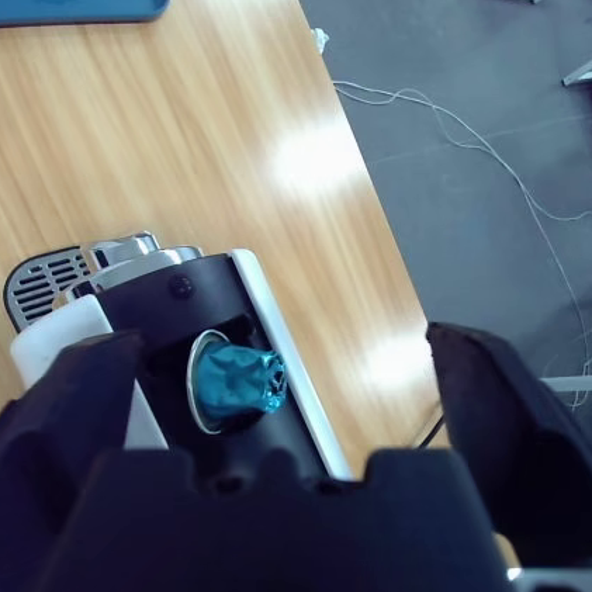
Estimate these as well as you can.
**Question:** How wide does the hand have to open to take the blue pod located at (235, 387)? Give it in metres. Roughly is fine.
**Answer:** Around 0.03 m.

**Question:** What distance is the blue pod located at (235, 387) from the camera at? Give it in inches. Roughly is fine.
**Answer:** Around 5 in.

